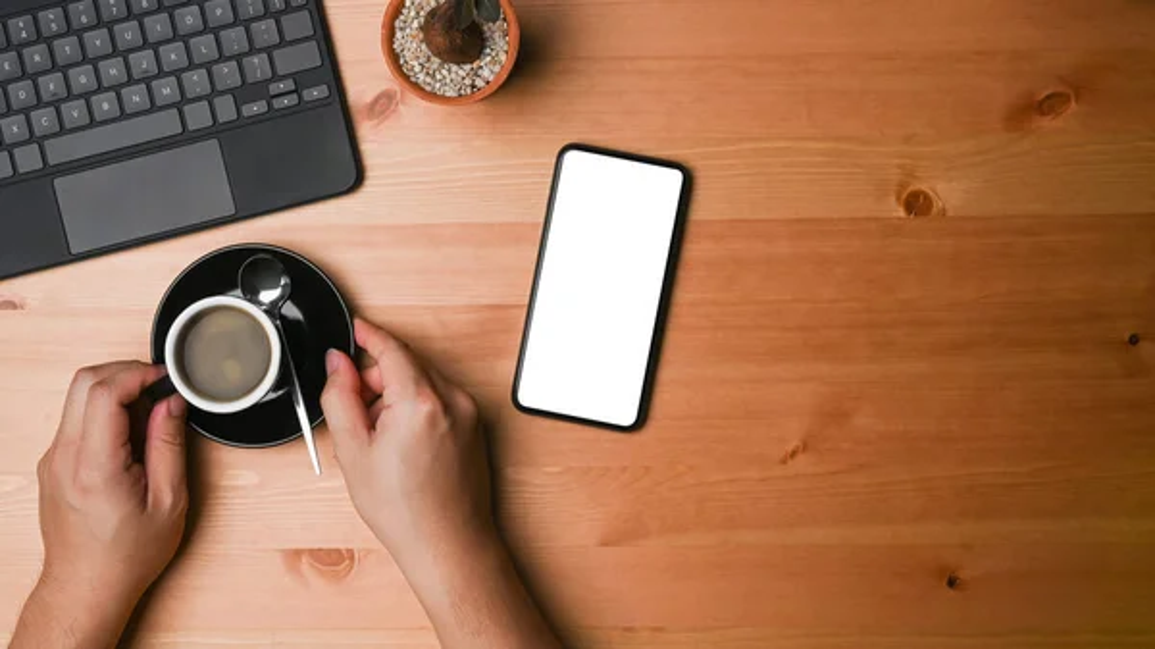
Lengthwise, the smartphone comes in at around 156 mm.
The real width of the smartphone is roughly 78 mm.
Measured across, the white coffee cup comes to 63 mm.
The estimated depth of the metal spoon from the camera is 822 mm.
